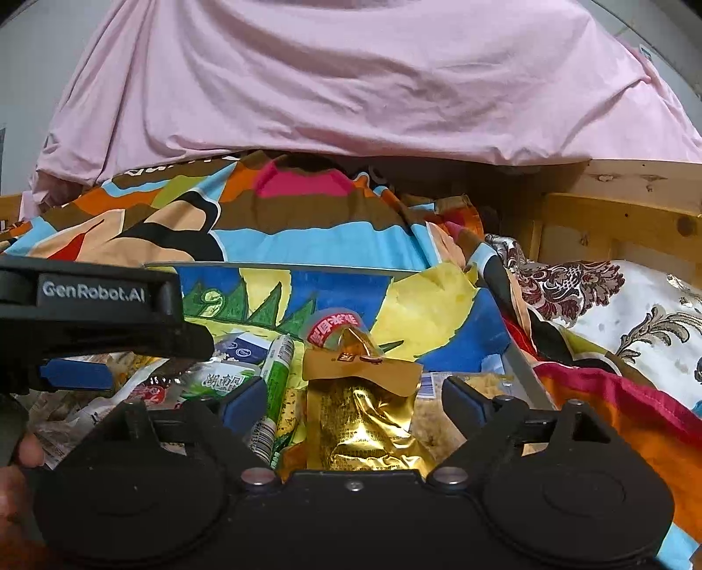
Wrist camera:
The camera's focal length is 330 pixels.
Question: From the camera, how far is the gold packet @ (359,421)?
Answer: 14.6 cm or so.

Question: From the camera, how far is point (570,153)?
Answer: 40.8 cm or so.

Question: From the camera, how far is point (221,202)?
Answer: 40.7 cm or so.

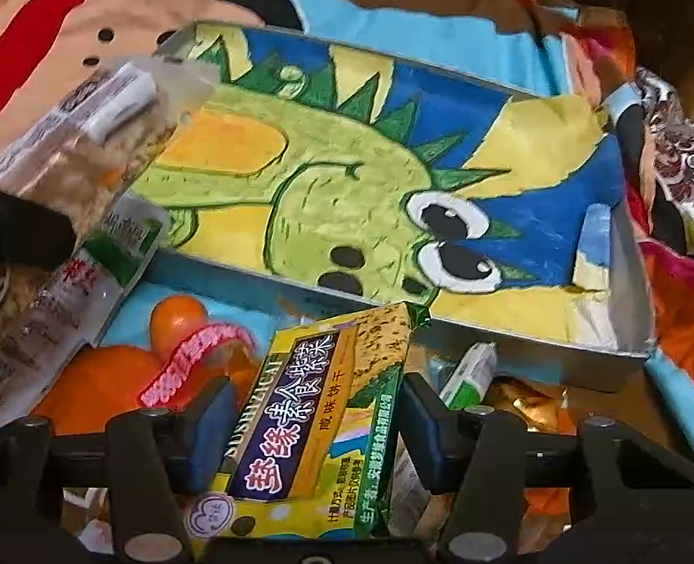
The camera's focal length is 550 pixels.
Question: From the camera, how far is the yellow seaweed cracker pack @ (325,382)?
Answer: 14.5 cm or so.

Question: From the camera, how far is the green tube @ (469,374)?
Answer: 23.2 cm or so.

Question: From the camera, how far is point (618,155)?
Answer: 37.3 cm or so.

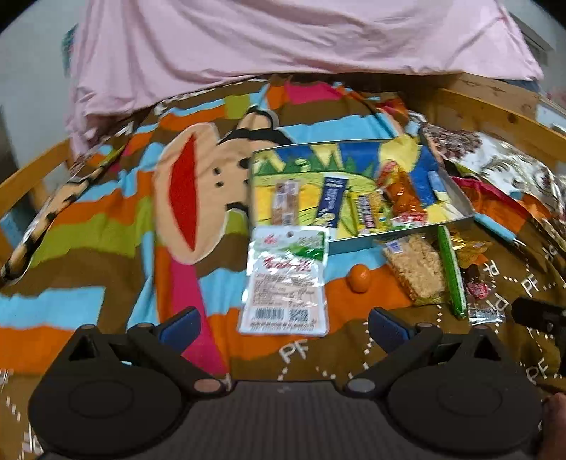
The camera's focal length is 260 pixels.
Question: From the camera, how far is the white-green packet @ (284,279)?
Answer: 32.4 cm or so.

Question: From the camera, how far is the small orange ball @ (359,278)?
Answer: 30.4 cm or so.

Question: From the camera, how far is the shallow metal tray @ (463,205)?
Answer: 37.0 cm or so.

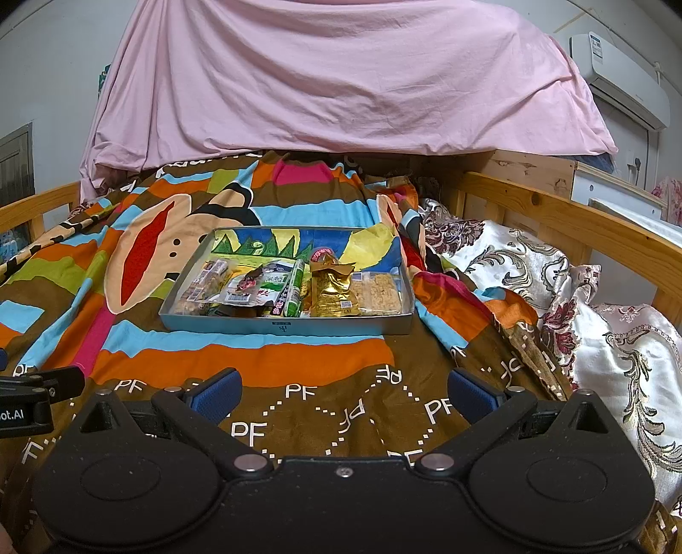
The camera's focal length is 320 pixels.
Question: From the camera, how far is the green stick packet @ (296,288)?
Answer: 45.6 cm or so.

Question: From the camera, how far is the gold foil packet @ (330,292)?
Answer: 42.9 cm or so.

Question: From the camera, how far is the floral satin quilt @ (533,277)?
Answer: 40.7 cm or so.

